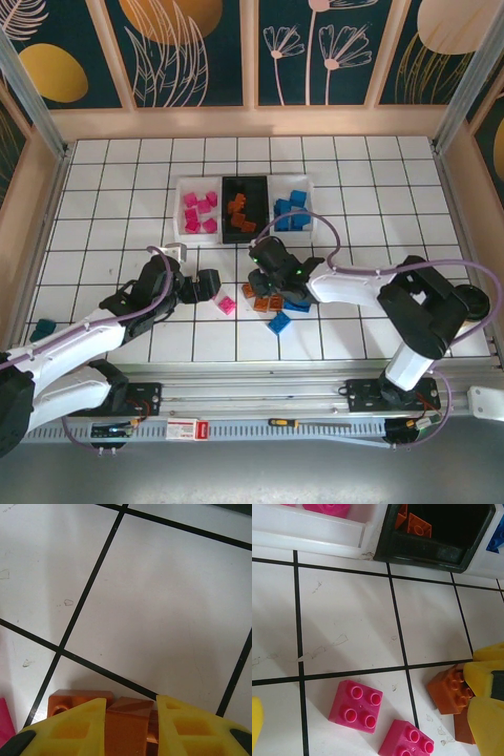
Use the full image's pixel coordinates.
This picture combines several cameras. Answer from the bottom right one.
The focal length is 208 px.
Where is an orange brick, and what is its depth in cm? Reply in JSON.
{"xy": [450, 687], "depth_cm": 18.8}
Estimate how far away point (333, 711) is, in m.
0.156
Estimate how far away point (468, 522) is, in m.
0.223
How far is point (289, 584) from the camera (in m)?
0.177
